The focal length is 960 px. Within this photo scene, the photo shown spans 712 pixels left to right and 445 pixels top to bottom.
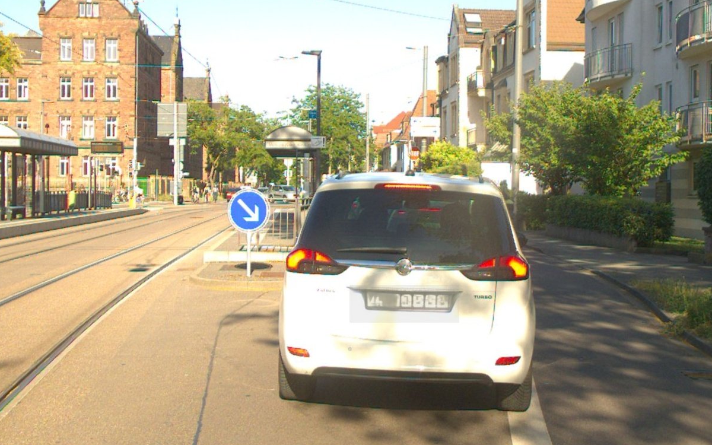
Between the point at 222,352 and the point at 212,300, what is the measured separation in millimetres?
3914

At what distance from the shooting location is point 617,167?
28.2 meters

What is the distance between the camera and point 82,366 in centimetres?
829

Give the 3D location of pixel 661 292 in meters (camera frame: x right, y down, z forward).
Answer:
(4.39, 0.96, 13.82)

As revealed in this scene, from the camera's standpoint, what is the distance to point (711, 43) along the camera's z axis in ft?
89.8

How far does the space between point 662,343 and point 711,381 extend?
6.97 feet

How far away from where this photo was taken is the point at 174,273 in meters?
16.9

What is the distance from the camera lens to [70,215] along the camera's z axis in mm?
39287

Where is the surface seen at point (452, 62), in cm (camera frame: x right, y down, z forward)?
(710, -1122, 7016)

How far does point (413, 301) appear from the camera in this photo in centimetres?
633

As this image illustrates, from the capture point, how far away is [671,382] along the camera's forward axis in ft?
26.3

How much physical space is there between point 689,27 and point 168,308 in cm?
2109

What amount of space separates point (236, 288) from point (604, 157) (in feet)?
55.1

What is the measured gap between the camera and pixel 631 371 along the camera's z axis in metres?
8.59

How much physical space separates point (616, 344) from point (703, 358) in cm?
94

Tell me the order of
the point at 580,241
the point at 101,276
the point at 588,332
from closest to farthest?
the point at 588,332
the point at 101,276
the point at 580,241

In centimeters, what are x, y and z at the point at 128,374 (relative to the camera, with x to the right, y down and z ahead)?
(-188, 119, 797)

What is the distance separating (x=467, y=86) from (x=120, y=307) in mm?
56343

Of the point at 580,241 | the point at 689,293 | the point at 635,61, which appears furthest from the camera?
the point at 635,61

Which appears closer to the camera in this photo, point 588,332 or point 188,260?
point 588,332

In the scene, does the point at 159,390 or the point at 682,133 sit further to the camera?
the point at 682,133

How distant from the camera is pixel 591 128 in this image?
29.1 meters

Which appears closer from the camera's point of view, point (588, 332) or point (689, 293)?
point (588, 332)
